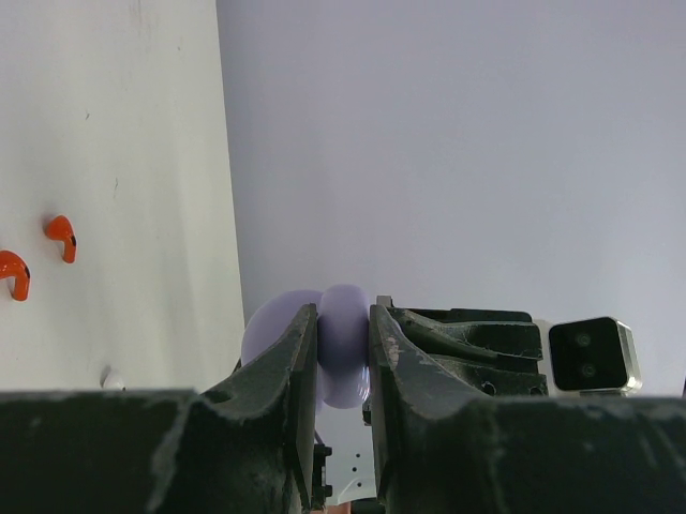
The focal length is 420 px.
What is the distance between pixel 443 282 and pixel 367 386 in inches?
26.62

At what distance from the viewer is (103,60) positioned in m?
0.32

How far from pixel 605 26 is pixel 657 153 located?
245 millimetres

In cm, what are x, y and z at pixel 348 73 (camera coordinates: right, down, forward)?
(-0.1, -31.4, 71.6)

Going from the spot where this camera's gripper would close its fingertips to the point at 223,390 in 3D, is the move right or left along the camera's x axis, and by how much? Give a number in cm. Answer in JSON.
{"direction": "left", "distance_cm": 2.1}

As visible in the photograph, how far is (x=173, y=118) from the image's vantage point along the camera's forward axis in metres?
0.46

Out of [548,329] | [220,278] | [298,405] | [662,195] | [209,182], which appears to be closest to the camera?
[298,405]

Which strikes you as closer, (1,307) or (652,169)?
(1,307)

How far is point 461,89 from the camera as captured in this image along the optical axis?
0.72m

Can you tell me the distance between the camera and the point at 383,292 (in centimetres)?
80.4

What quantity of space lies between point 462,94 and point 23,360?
710mm

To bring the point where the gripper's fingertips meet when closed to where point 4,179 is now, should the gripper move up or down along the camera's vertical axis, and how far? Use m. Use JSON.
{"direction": "up", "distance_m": 0.061}

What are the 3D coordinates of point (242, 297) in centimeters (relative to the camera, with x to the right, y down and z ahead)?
(-20.6, 7.9, 80.5)

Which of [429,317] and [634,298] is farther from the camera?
[634,298]

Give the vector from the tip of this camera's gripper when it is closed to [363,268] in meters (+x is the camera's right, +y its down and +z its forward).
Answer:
(0.029, 0.004, 0.645)

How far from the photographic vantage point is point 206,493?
0.03 m

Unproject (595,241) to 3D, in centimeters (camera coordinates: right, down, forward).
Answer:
(46.8, -2.8, 78.9)

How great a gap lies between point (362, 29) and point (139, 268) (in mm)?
554

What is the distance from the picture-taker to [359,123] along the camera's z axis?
735 millimetres

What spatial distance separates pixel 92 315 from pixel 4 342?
0.08 meters

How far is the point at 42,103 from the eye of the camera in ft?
0.83

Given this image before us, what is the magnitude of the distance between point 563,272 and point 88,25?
810mm

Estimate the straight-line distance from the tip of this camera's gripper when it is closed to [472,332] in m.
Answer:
0.10

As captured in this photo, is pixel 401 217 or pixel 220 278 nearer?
pixel 220 278

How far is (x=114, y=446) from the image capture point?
3.1cm

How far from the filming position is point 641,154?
2.468 feet

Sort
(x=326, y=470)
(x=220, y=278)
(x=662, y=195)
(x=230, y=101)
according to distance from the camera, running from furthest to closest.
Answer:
(x=662, y=195) → (x=230, y=101) → (x=220, y=278) → (x=326, y=470)
